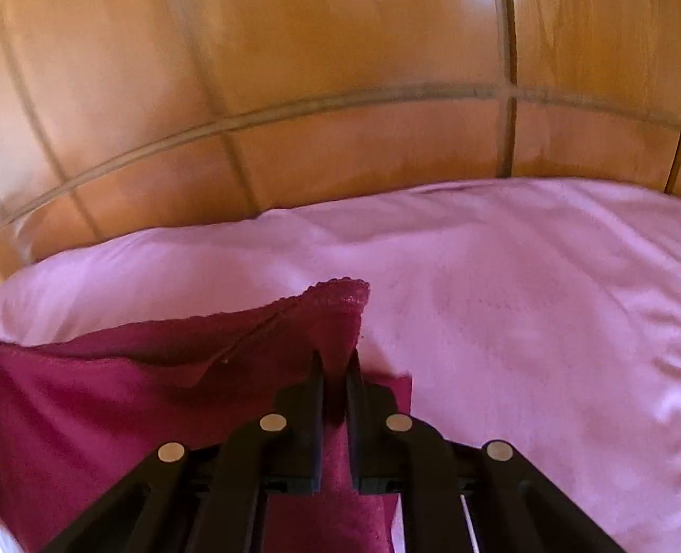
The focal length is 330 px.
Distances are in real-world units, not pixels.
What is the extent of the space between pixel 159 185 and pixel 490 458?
1.826 feet

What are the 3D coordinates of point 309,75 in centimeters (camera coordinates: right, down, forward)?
(-3.5, -24.1, 34.0)

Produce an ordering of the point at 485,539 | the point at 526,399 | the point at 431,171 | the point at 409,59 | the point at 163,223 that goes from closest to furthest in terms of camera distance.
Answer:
the point at 485,539, the point at 526,399, the point at 409,59, the point at 431,171, the point at 163,223

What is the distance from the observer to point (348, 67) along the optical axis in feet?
1.078

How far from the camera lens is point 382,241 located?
0.339 meters

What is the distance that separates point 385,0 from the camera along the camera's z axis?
0.263 m

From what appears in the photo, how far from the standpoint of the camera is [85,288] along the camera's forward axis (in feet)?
1.322

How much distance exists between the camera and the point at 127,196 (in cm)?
48.4

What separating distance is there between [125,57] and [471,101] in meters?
0.472

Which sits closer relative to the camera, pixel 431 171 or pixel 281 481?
pixel 281 481

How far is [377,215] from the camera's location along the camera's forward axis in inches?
14.84

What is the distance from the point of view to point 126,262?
419 millimetres

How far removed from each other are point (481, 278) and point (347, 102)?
0.844ft

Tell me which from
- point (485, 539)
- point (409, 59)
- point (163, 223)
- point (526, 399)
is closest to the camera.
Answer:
point (485, 539)

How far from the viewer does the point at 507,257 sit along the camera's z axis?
296mm

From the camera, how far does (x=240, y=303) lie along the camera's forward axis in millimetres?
320

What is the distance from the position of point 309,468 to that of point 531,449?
189 millimetres

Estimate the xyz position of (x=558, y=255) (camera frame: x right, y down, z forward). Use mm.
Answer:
(225, -22, 284)

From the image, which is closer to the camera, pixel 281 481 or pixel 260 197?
pixel 281 481

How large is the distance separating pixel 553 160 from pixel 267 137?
0.401 meters

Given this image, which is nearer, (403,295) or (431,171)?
(403,295)

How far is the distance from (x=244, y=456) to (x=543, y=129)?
0.468 m

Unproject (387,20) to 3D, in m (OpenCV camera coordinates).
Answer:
(0.056, -0.285, 0.282)
